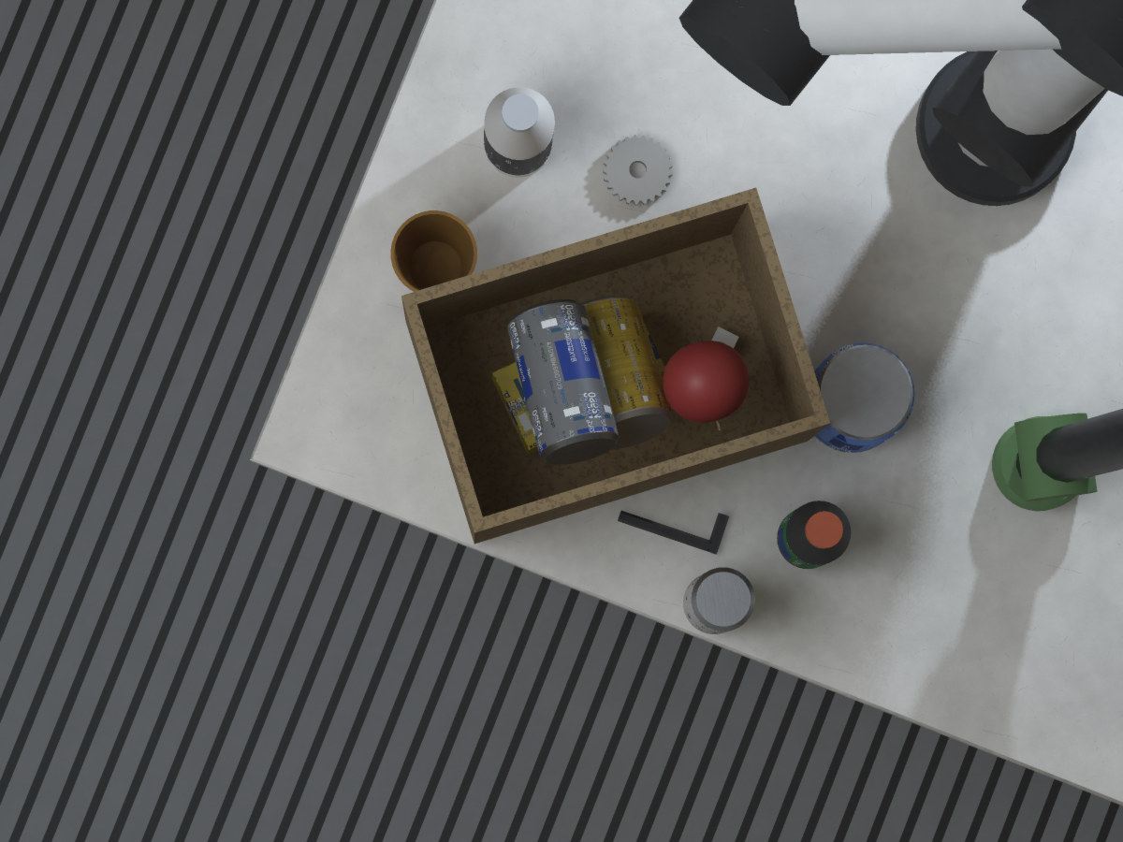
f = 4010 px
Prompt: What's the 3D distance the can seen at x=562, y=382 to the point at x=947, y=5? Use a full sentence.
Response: The point at x=947, y=5 lies at a distance from the can seen at x=562, y=382 of about 56 cm.

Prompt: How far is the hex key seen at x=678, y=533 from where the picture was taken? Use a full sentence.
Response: The range from the camera to the hex key seen at x=678, y=533 is 343 cm.

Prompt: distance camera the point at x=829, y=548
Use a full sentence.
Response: The point at x=829, y=548 lies at roughly 330 cm from the camera.

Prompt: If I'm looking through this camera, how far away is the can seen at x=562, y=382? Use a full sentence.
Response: The camera is separated from the can seen at x=562, y=382 by 323 cm.

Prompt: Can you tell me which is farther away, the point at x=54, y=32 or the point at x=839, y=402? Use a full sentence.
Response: Comparing the point at x=839, y=402 and the point at x=54, y=32, the more distant object is the point at x=54, y=32.

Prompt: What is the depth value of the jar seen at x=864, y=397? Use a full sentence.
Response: The jar seen at x=864, y=397 sits 333 cm from the camera.

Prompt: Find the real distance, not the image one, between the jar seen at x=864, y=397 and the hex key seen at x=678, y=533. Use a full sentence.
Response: The straight-line distance between the jar seen at x=864, y=397 and the hex key seen at x=678, y=533 is 22 cm.

